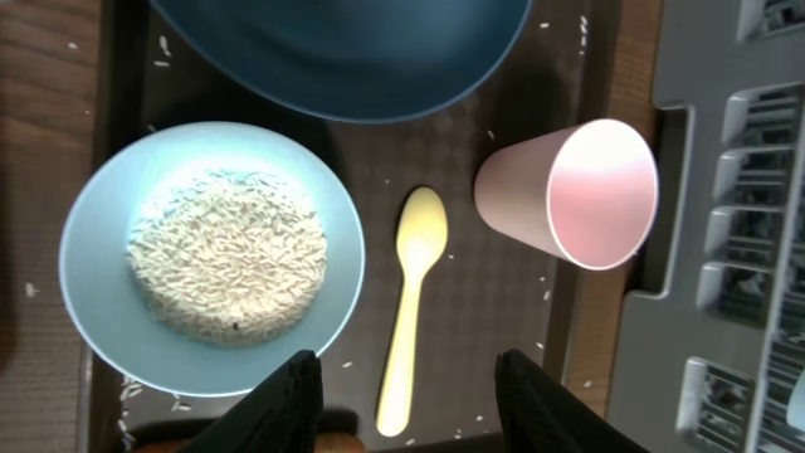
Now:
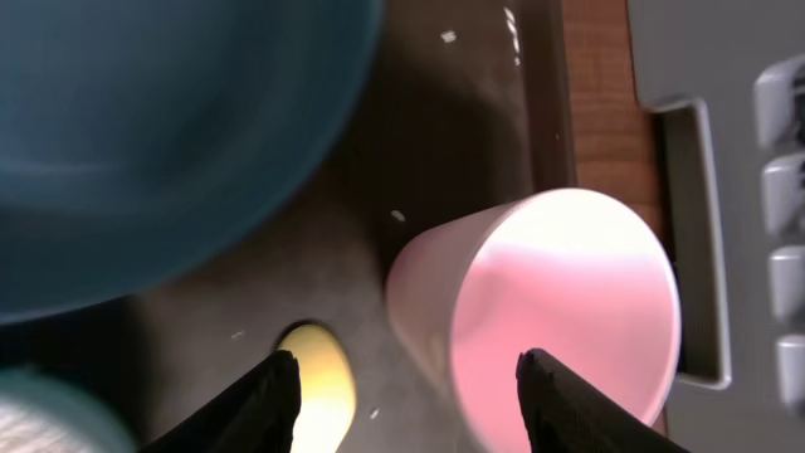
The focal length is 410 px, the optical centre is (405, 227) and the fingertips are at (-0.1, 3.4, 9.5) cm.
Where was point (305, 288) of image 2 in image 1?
[428, 165]
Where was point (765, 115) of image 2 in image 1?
[728, 122]
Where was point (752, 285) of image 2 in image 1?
[696, 229]
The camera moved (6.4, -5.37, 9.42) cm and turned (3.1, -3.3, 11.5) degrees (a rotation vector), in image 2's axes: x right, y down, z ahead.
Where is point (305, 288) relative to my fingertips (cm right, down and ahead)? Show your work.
Same point in image 1: (428, 165)
Lens distortion: small
Corrected for the turn = (428, 165) rotated by (-3.1, 3.3, -11.5) degrees = (441, 182)
Parallax in x = 441 - 305 = 136 px
Pixels from centre = 441 - 405 = 36 px
Depth = (focal length * move right - pixels from centre * move ahead) / parallax = (410 * 6.4 - 36 * 9.42) / 136 = (2624 - 339.12) / 136 = 2284.88 / 136 = 16.8 cm
Right of the camera = (x - centre x) * depth / focal length = (305 - 405) * 16.8 / 410 = -4.1 cm
Down from the camera = (y - centre y) * depth / focal length = (288 - 227) * 16.8 / 410 = 2.5 cm
From the fingertips = (right, down, depth) - fingertips = (-4.1, 2.5, 16.8) - (-0.1, 3.4, 9.5) = (-4.0, -0.9, 7.3) cm
Between the fingers? no
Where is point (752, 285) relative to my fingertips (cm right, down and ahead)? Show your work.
Same point in image 1: (696, 229)
Lens distortion: small
Corrected for the turn = (696, 229) rotated by (-3.1, 3.3, -11.5) degrees = (729, 189)
Parallax in y = 189 - 285 = -96 px
Pixels from centre = 189 - 227 = -38 px
Depth = (focal length * move down - pixels from centre * move ahead) / parallax = (410 * (-5.37) - (-38) * 9.42) / (-96) = (-2201.7 - (-357.96)) / (-96) = -1843.74 / (-96) = 19.2 cm
Right of the camera ≈ 16.5 cm
Down from the camera ≈ 2.7 cm
From the fingertips = (right, down, depth) - fingertips = (16.5, 2.7, 19.2) - (-0.1, 3.4, 9.5) = (16.6, -0.7, 9.7) cm
Between the fingers? no
